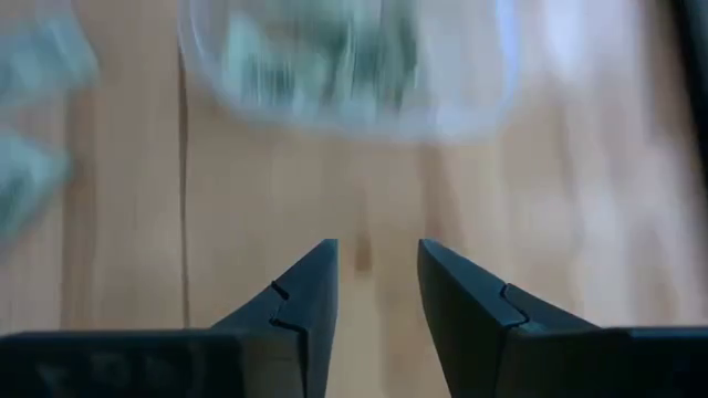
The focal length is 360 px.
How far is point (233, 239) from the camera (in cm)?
16.1
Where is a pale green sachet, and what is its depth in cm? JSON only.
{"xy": [48, 56], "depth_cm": 14.4}
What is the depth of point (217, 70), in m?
0.169
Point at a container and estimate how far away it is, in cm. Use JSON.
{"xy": [454, 104], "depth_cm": 20.9}
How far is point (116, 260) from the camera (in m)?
0.145
